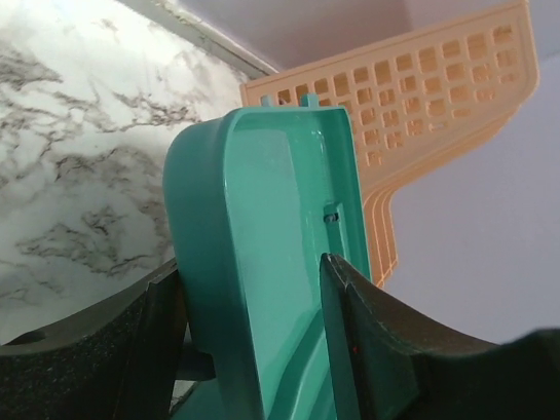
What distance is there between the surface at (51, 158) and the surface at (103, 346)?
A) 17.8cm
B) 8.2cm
A) 17.8cm
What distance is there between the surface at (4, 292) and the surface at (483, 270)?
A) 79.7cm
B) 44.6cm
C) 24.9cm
A) 79.7cm
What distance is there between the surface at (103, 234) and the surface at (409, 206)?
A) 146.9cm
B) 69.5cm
B) 69.5cm
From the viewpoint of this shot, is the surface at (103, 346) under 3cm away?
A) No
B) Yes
A) No
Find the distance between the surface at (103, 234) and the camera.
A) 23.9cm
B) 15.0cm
A) 23.9cm
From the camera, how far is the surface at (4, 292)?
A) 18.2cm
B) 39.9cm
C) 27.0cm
A) 18.2cm
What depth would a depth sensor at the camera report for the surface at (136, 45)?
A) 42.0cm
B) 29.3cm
B) 29.3cm
